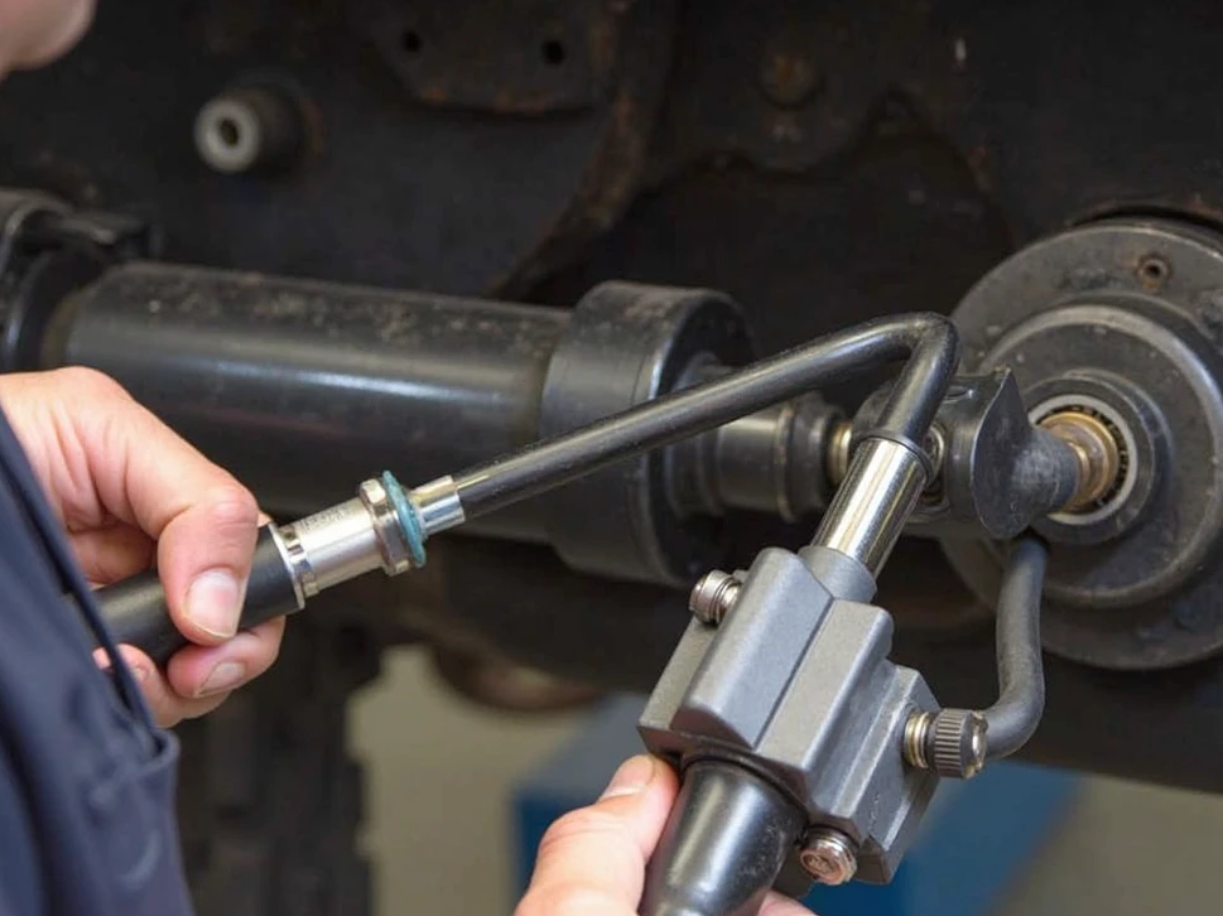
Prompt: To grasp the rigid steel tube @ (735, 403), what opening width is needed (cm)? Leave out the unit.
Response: 1.4

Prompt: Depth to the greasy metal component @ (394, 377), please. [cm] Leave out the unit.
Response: 117.2

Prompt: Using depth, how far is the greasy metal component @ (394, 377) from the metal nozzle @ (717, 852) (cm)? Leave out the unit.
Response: 35.2

